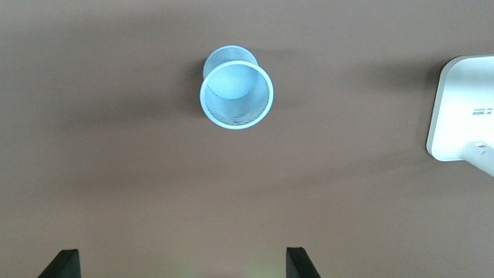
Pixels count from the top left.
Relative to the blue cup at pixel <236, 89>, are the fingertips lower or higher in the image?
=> lower
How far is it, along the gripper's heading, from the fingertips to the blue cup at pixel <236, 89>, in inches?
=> 14.5
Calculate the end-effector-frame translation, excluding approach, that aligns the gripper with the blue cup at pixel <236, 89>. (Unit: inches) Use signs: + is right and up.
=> [2.3, 2.9]
